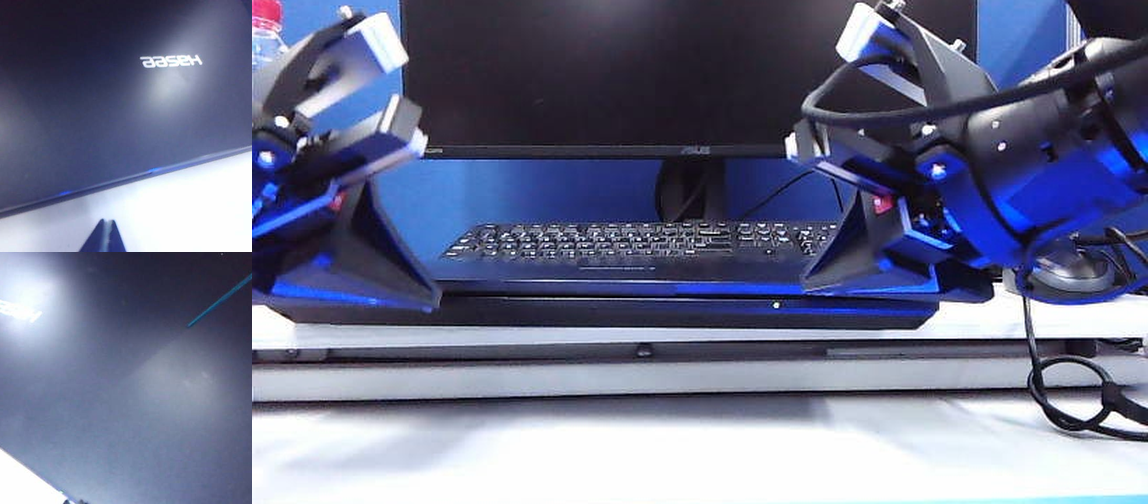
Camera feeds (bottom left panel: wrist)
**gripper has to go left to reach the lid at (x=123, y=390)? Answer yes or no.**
No.

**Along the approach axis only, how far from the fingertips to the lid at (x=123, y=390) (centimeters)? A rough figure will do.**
Something like 5 cm.

